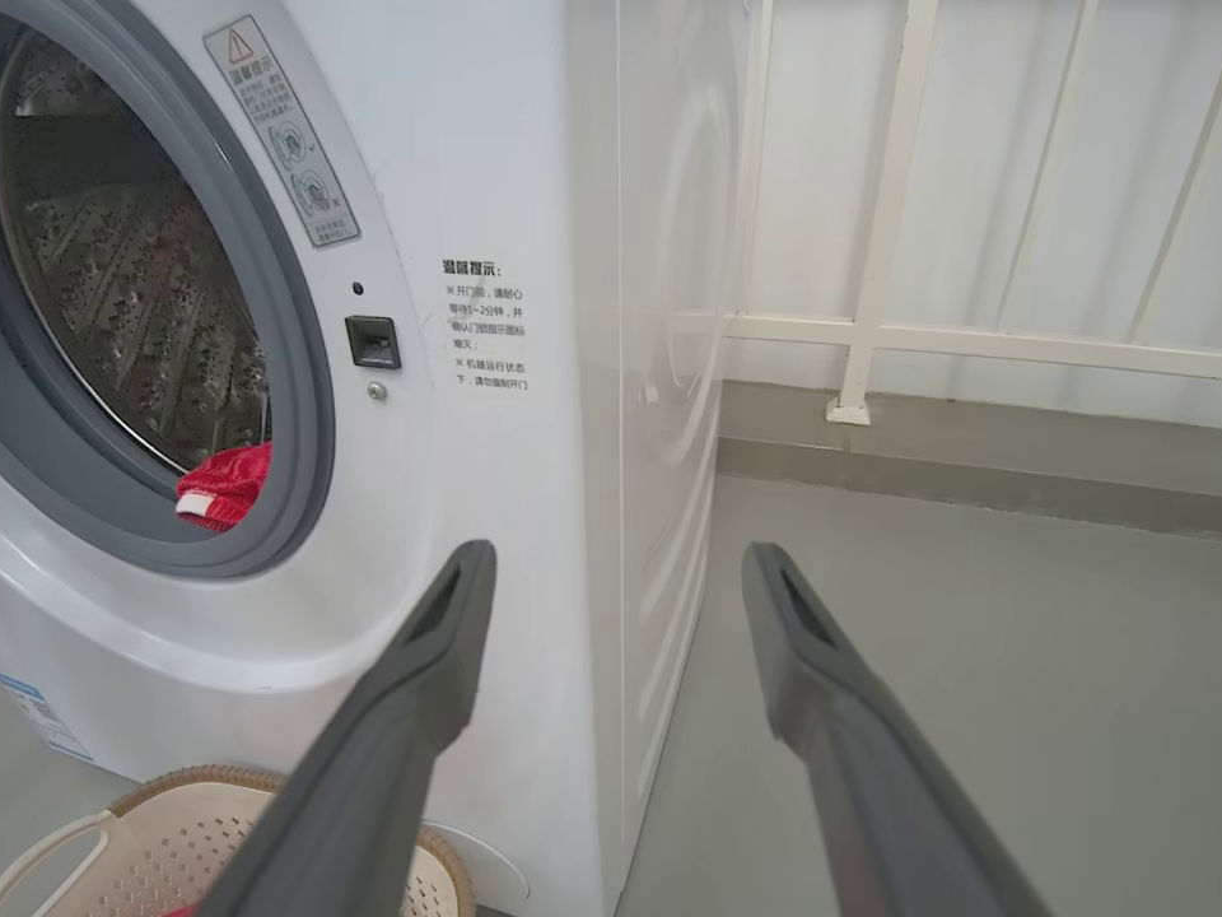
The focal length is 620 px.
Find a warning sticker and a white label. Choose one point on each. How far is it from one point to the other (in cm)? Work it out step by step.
Warning sticker: at (239, 49), depth ~ 23.0 cm
White label: at (489, 313), depth ~ 23.4 cm
Gap in the image plane ~ 13.9 cm
Depth gap = 23.4 - 23.0 = 0.4 cm
Distance = sqrt(gap in the image plane**2 + depth gap**2) = sqrt(13.9**2 + 0.4**2) = 13.9 cm
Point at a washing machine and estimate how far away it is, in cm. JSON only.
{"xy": [432, 212], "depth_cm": 22.0}
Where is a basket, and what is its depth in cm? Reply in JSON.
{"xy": [172, 829], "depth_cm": 48.5}
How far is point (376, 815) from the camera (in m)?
0.064
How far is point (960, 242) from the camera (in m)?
1.108
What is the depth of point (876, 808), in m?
0.065
